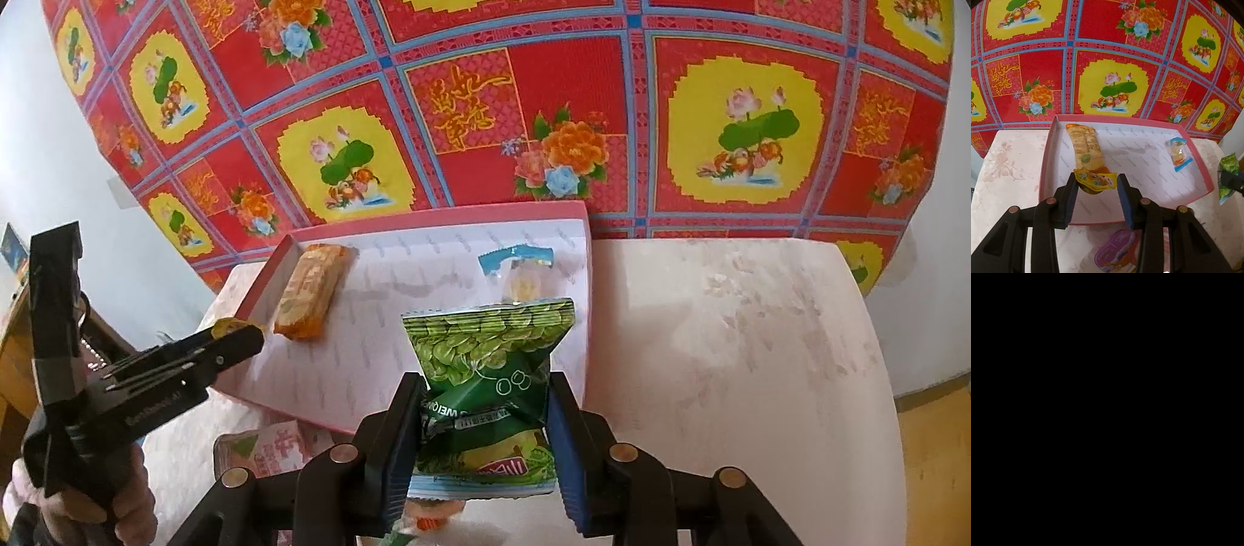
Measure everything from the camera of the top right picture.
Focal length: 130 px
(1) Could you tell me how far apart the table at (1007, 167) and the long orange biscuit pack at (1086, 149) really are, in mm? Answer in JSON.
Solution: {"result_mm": 131}
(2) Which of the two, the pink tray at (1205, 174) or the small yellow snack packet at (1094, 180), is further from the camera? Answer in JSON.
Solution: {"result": "pink tray"}
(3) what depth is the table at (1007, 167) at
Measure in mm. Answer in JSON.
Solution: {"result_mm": 150}
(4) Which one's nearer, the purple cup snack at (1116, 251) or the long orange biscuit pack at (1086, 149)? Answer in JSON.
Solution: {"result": "purple cup snack"}
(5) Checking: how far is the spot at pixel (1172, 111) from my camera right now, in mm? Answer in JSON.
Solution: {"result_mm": 251}
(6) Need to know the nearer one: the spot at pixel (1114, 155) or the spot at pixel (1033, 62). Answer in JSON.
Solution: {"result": "spot at pixel (1033, 62)"}
